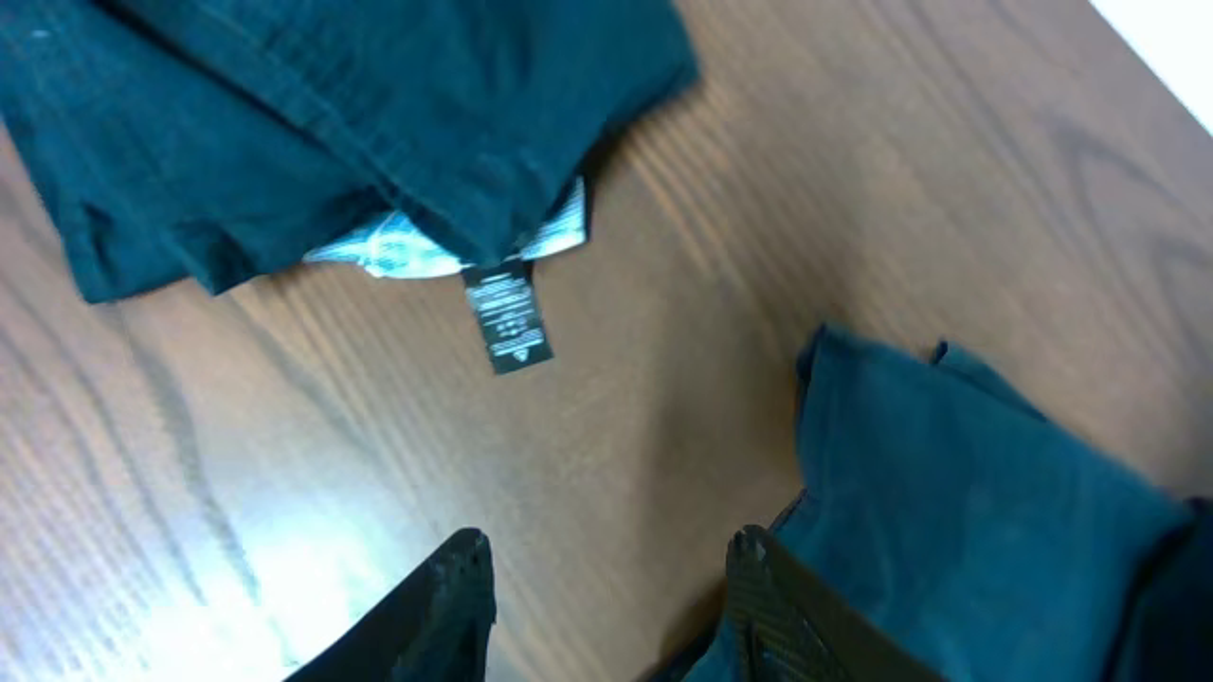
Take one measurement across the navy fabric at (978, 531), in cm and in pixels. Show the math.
Actual span ≈ 20.2 cm
Edge pixels: (802, 404), (1115, 630)
Span in the image = sqrt((1115 - 802)^2 + (630 - 404)^2) = 386 px
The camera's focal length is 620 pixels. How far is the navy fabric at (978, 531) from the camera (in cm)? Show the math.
Depth = focal length * actual span / span in the image = 620 * 20.2 / 386 = 32.4 cm
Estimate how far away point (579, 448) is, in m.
0.29
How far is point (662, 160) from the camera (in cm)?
33.1
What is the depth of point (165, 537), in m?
0.26
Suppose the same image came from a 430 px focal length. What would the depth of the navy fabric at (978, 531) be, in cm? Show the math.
Depth = focal length * actual span / span in the image = 430 * 20.2 / 386 = 22.5 cm
